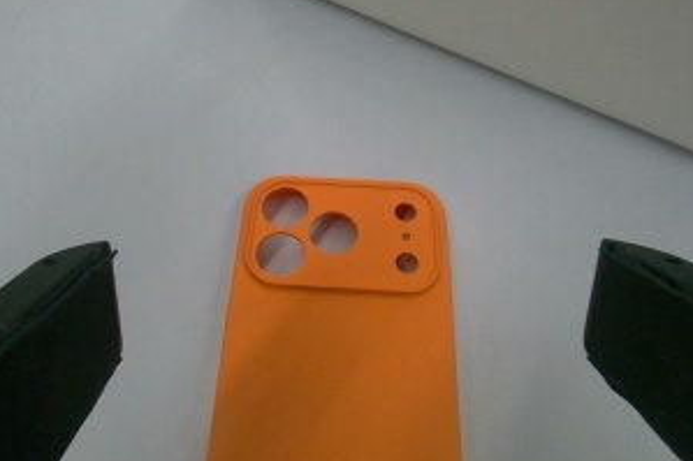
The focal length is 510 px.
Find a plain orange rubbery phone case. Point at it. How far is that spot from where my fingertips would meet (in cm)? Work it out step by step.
Where the fingertips would meet: pixel (342, 262), depth ~ 11.4 cm
Plain orange rubbery phone case: pixel (334, 378), depth ~ 15.8 cm
Ahead = object depth - fingertip depth = 15.8 - 11.4 = 4.4 cm
Right of the fingertips ~ 0.1 cm
Down from the fingertips ~ 3.9 cm
Straight-line distance = sqrt(ahead**2 + right**2 + down**2) = sqrt(4.4**2 + 0.1**2 + 3.9**2) = 5.9 cm
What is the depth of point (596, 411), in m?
0.161
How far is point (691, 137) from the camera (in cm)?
19.7
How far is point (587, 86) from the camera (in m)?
0.204
